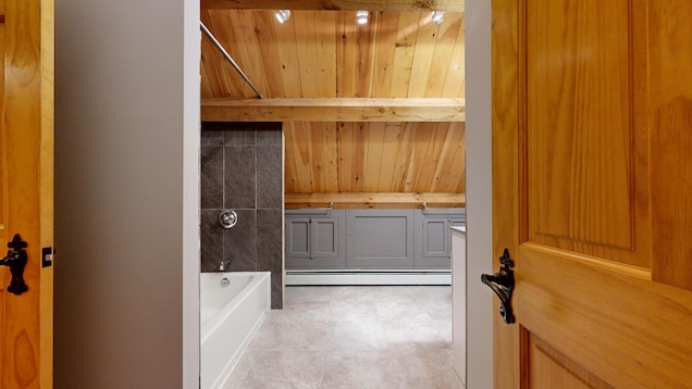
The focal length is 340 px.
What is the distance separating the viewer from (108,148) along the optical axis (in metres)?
1.21

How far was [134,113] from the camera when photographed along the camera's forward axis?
1206mm

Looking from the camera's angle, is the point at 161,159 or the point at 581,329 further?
the point at 161,159

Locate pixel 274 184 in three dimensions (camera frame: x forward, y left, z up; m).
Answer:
(3.74, 0.80, 0.12)

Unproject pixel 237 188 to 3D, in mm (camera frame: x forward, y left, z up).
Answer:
(3753, 1211, 67)

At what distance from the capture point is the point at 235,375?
2.32 meters

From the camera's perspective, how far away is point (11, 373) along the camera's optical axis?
956 mm

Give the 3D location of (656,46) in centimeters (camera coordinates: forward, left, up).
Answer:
(48, -44, 21)

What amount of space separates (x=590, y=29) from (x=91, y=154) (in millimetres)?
1494

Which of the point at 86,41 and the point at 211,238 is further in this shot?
the point at 211,238

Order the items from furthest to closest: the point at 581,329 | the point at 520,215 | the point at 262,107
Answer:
the point at 262,107 > the point at 520,215 > the point at 581,329

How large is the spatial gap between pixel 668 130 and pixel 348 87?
317cm

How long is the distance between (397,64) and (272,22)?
1193 mm

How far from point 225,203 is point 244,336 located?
5.02 feet

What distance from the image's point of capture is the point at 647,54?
0.49 meters

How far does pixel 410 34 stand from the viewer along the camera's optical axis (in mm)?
2965

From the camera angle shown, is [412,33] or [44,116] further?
[412,33]

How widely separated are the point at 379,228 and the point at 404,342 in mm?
2087

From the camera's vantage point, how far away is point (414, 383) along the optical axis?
7.36 ft

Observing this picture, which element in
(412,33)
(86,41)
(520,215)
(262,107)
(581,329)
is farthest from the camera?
(262,107)

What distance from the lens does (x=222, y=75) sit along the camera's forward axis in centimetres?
332

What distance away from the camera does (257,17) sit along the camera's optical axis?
112 inches

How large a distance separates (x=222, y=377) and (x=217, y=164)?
228cm
